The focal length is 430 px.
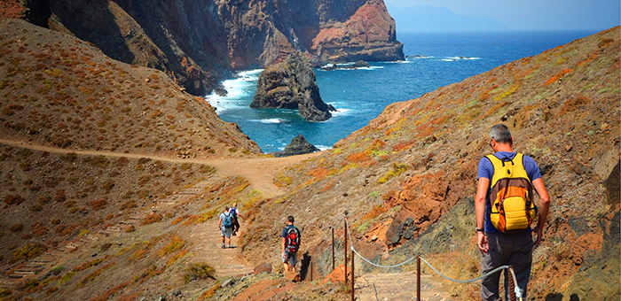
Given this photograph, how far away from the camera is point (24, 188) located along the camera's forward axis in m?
38.5

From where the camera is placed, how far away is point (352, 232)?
14.9 meters

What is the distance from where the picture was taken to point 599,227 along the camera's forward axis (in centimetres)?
752

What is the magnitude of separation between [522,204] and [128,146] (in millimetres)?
45540

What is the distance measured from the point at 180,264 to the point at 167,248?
153 inches

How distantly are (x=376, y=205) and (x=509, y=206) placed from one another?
1007cm

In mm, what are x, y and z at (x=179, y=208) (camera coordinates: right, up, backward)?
(-10556, -4687, -34844)

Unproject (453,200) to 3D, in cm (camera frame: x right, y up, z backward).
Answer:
(408, -143, -1230)

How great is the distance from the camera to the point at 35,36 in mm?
56781

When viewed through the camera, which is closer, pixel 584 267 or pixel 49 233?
pixel 584 267

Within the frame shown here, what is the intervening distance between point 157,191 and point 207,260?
67.7ft

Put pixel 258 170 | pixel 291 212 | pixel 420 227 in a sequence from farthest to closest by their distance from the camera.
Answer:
pixel 258 170
pixel 291 212
pixel 420 227

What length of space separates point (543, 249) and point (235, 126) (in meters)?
53.6

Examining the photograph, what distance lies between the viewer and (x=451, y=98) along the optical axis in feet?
109

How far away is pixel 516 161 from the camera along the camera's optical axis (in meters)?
6.39

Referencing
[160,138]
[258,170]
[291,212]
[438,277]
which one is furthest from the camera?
[160,138]

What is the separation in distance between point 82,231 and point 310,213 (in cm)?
2321

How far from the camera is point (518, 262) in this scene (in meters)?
6.43

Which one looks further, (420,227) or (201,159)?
(201,159)

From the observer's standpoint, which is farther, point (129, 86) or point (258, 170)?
point (129, 86)

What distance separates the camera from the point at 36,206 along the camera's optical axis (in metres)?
37.0

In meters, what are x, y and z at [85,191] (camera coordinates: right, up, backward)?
(-20.66, -3.79, -39.69)

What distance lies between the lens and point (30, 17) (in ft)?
208
